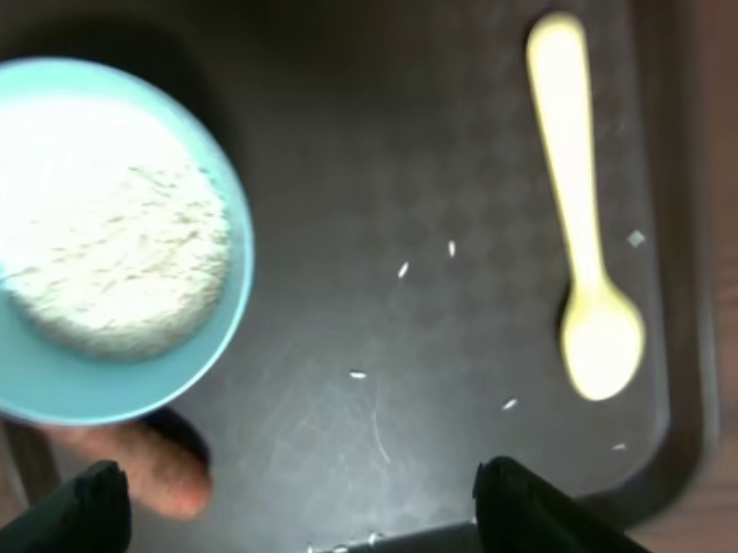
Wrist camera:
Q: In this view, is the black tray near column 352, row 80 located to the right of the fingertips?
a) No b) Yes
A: b
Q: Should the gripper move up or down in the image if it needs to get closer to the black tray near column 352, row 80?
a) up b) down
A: a
